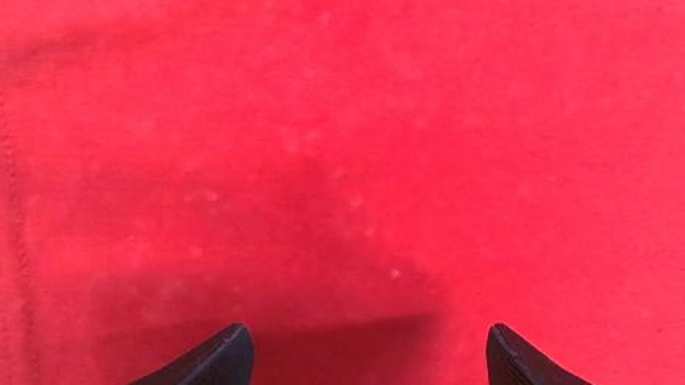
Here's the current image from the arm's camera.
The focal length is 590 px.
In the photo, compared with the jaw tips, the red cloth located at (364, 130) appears higher.
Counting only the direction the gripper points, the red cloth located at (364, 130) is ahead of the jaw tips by 0.048 m.
